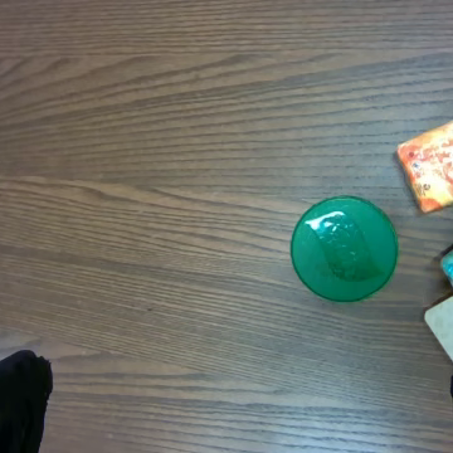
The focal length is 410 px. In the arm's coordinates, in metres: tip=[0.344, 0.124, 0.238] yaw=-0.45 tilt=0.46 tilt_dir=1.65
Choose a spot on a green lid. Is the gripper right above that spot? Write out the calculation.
Green lid: at (344, 247)
Going straight down, the gripper lands at: (323, 272)
Gap right in the image ≈ 0.012 m
Gap up in the image ≈ 0.016 m
Image right, in the arm's axes = (cos(yaw), sin(yaw)) = (cos(-0.45), sin(-0.45)) = (0.900, -0.435)
Image up, in the arm's axes = (-sin(yaw), cos(yaw)) = (0.435, 0.900)
Move = gap right * image right + gap up * image up = 0.012 * (0.900, -0.435) + 0.016 * (0.435, 0.900) = (0.018, 0.009) m
Target = tip + move = (0.344, 0.124) + (0.018, 0.009) = (0.362, 0.133) m
Distance to move = sqrt(0.018^2 + 0.009^2) = 0.02012 m
Lined up (within 0.02 m)? 0.02012 >= 0.02, so no
